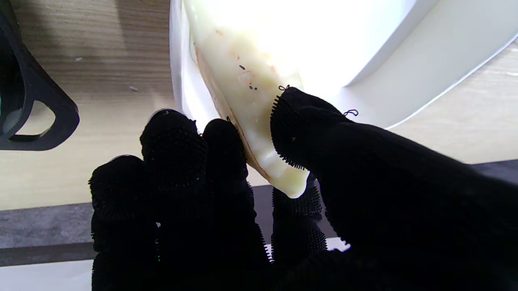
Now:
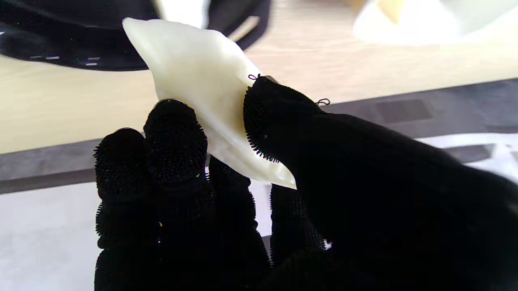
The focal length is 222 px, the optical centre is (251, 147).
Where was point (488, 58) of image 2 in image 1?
[453, 142]
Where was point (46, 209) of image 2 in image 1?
out of view
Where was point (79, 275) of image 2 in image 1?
out of view
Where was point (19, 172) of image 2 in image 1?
out of view
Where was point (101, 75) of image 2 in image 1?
out of view
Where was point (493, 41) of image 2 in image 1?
[449, 126]
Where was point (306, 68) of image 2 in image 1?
hidden
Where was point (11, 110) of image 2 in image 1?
out of view
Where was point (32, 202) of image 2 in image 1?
out of view
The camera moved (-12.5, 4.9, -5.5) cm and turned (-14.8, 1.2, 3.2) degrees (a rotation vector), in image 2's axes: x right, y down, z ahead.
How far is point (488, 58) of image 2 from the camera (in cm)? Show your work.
In image 1: (453, 142)
Lens distortion: too large to triangulate
Depth ~ 42.5 cm
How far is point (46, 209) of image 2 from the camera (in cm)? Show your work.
In image 1: out of view, so can't triangulate
Depth ~ 32.3 cm
